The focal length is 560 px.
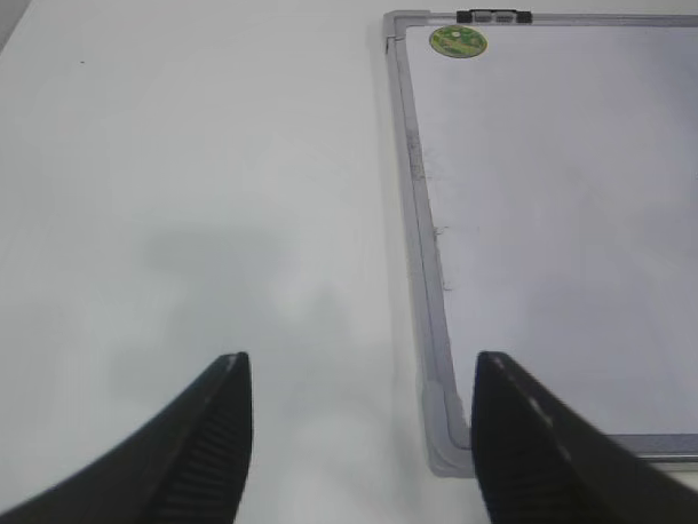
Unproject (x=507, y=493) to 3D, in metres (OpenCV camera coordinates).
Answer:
(0.027, 0.040, 0.099)

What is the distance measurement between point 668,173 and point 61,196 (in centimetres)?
46.0

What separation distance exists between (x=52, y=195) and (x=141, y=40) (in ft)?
0.660

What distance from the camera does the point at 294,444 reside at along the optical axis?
31.2 cm

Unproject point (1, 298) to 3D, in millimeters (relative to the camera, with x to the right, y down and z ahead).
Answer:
(-220, 23, 362)

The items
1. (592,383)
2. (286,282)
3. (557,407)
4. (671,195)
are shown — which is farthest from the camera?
(671,195)

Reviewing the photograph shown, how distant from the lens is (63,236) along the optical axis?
1.290ft

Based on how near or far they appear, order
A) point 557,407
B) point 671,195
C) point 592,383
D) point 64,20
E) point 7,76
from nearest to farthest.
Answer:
point 557,407 → point 592,383 → point 671,195 → point 7,76 → point 64,20

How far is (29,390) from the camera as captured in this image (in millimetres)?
327

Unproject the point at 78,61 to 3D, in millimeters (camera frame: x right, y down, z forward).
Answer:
(-246, -183, 512)

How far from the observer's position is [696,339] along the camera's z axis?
0.353m

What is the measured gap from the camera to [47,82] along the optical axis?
492 mm

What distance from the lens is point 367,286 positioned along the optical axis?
37.3 centimetres

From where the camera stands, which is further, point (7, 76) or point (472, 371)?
point (7, 76)

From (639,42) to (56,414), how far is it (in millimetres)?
579

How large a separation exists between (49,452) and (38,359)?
0.193ft

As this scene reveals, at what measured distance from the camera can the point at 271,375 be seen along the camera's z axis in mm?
335

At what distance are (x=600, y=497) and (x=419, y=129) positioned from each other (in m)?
0.418

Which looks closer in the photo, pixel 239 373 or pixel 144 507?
pixel 144 507

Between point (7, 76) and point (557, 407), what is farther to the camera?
point (7, 76)

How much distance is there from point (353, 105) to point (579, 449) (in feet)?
1.425

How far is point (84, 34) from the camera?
53.6cm

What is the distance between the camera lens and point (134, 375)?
13.13 inches
